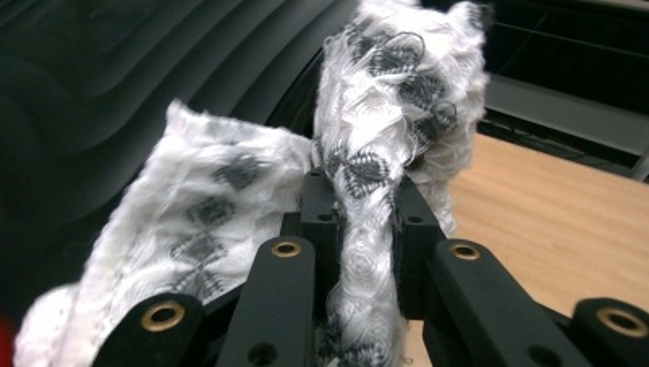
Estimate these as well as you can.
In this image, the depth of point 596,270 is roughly 28 cm.
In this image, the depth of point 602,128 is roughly 135 cm.
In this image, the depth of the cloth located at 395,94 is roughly 10 cm.
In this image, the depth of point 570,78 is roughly 136 cm.
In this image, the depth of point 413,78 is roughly 10 cm.
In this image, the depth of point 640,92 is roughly 125 cm.
